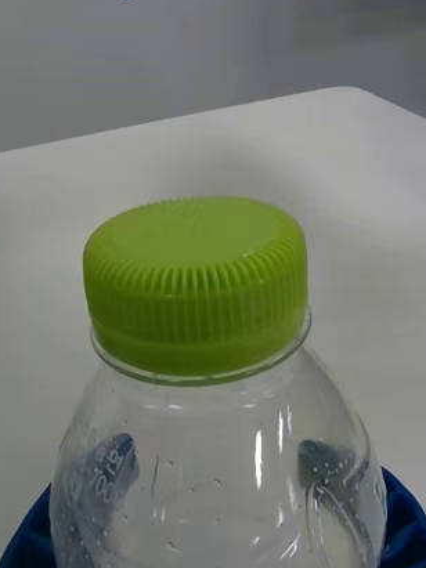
(1) Is it more than 0.28 m from the camera to the spot at pixel (17, 394)? Return JSON.
Solution: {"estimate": true}
(2) Is it more than 0.7 m from the camera to the spot at pixel (69, 20)? Return JSON.
Solution: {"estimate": true}
(3) Is it more than 0.44 m from the camera to the spot at pixel (121, 185)? Return JSON.
Solution: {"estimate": true}
(4) Is it more than 3 m from the camera to the spot at pixel (417, 49)? Return JSON.
Solution: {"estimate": false}
(5) Is it more than 3 m from the camera to the spot at pixel (78, 47)? Return JSON.
Solution: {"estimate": false}
